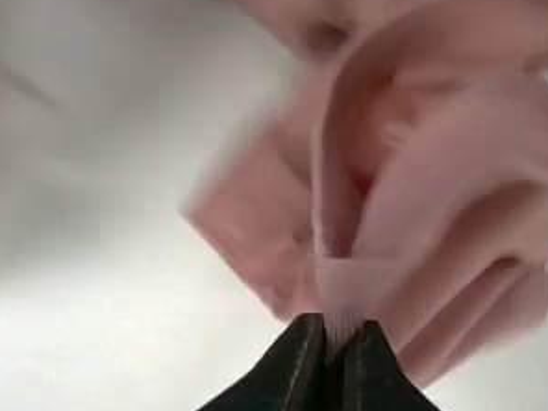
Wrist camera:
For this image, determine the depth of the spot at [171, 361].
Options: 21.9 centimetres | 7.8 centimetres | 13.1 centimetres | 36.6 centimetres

36.6 centimetres

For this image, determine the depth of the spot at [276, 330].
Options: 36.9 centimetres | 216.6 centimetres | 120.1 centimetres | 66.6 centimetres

36.9 centimetres

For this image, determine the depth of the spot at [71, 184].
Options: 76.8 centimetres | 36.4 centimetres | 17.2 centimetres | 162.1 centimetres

36.4 centimetres

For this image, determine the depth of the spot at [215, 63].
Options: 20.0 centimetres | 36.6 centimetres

36.6 centimetres

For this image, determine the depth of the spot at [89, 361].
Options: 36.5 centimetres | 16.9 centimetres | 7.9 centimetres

36.5 centimetres

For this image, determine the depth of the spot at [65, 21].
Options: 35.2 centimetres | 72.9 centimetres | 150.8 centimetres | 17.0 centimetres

35.2 centimetres

